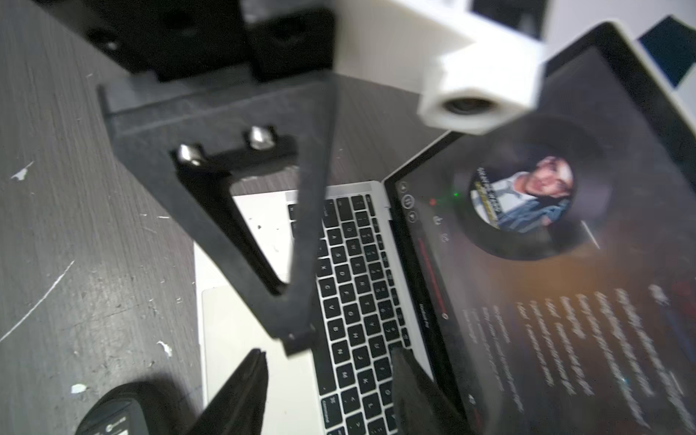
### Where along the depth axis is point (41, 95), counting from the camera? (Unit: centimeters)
23.5 centimeters

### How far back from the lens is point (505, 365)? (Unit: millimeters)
205 millimeters

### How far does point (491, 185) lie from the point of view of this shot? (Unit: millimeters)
213 millimeters

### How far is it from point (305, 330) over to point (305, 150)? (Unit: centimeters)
5.8 centimeters

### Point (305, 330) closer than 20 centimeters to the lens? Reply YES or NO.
YES

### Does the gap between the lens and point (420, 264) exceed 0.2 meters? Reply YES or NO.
YES

